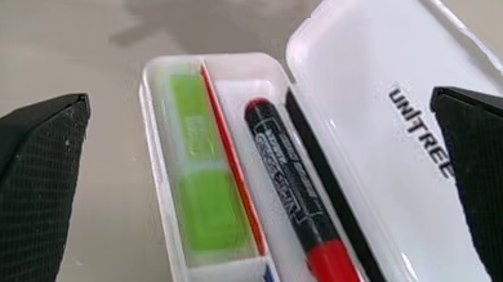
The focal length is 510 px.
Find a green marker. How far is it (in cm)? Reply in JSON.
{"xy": [212, 215], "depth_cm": 23.4}
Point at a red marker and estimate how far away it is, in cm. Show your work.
Location: (329, 263)
Edges: (290, 220), (322, 205)
Size in pixels = sqrt((322 - 290)^2 + (220 - 205)^2) = 35 px
True size: about 1.6 cm
Distance = focal length * true size / size in pixels = 510 * 1.6 / 35 = 23.3 cm
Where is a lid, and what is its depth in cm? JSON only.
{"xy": [381, 41], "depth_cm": 26.3}
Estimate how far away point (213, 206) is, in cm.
23.6
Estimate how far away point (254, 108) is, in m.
0.284
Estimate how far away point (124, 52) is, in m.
0.334
